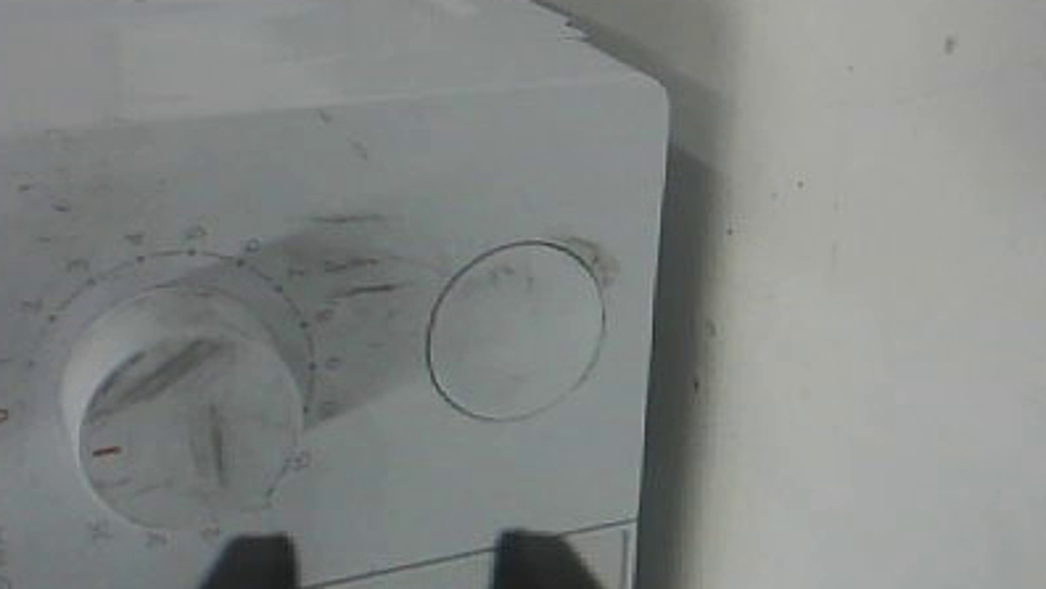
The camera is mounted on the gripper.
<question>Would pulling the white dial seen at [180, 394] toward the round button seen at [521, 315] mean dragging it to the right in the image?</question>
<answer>Yes</answer>
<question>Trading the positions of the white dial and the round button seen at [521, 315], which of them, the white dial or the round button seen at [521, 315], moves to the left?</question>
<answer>The round button</answer>
